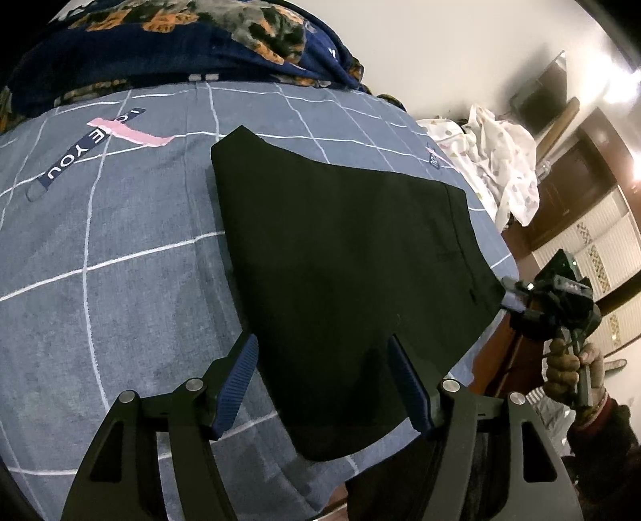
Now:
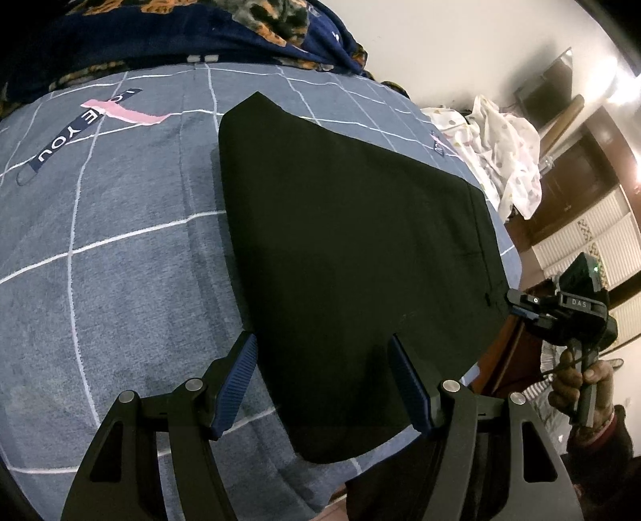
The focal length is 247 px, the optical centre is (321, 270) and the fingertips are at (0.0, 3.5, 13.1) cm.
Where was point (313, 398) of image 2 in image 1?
[312, 403]
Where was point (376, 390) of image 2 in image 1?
[374, 391]
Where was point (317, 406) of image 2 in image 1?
[315, 410]
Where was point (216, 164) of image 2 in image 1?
[214, 188]
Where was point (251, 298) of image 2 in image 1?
[250, 311]
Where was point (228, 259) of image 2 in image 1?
[229, 276]
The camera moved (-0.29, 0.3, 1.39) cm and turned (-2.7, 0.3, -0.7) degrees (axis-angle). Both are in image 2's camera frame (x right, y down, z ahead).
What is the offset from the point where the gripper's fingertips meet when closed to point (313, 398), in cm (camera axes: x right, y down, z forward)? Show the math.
Match in image 1: (312, 403)
Lens distortion: too large to triangulate
Depth: about 11.2 cm
Right of the camera: about -0.4 cm
Down from the camera: about 6.4 cm
From the fingertips = (right, down, depth) - fingertips = (-0.4, 6.4, 11.2) - (0.0, 3.5, 13.1) = (-0.4, 2.9, -1.9) cm
If I closed now, would that point be between the fingertips? no
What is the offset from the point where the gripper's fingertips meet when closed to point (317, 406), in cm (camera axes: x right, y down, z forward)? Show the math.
Match in image 1: (315, 410)
Lens distortion: too large to triangulate
Depth: about 11.1 cm
Right of the camera: about -0.2 cm
Down from the camera: about 6.9 cm
From the fingertips = (right, down, depth) - fingertips = (-0.2, 6.9, 11.1) - (0.0, 3.5, 13.1) = (-0.2, 3.4, -2.0) cm
If I closed now, would that point be between the fingertips? no
